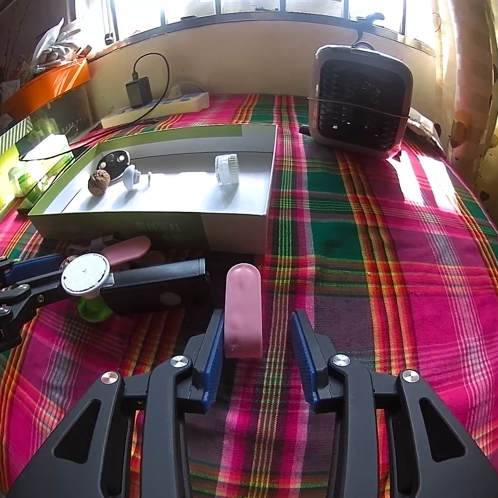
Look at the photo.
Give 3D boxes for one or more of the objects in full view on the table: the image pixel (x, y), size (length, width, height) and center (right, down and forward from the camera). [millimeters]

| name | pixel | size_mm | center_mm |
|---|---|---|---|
| pink plastic object | [243, 330] | [45, 17, 26] | [-2, 34, 116] |

